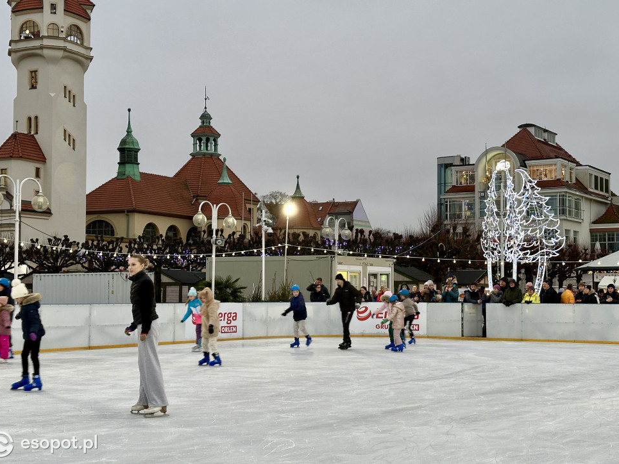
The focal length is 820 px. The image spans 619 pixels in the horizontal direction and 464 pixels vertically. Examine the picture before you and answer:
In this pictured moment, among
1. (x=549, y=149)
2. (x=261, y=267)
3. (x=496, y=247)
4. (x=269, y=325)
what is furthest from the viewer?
(x=549, y=149)

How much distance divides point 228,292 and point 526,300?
31.2ft

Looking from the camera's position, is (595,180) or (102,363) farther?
(595,180)

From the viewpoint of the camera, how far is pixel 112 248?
2046 inches

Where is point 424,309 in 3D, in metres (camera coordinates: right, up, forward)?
(3.57, -2.41, 25.39)

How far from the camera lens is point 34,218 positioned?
201ft

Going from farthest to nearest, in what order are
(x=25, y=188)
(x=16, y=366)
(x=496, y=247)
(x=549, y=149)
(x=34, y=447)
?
(x=549, y=149) > (x=25, y=188) > (x=496, y=247) > (x=16, y=366) > (x=34, y=447)

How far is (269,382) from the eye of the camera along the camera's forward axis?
41.3 ft

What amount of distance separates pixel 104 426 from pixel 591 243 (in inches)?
2878

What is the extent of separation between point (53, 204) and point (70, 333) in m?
44.8

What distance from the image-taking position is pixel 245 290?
107 feet

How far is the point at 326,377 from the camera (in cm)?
1318

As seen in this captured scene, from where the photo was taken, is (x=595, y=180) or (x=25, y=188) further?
(x=595, y=180)

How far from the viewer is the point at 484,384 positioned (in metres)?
12.3

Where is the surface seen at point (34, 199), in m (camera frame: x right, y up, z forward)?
(-6.78, 0.80, 20.24)

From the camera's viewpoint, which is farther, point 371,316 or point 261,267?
point 261,267

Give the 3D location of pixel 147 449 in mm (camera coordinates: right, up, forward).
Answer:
(-1387, -1862, 7016)

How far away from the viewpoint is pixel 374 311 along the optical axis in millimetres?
25765

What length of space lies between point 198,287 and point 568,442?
19.7 meters

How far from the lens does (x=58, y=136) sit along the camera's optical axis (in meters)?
63.6

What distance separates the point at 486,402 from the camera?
10.4m

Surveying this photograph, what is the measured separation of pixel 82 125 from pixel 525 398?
195 feet

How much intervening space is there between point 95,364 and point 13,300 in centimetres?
217
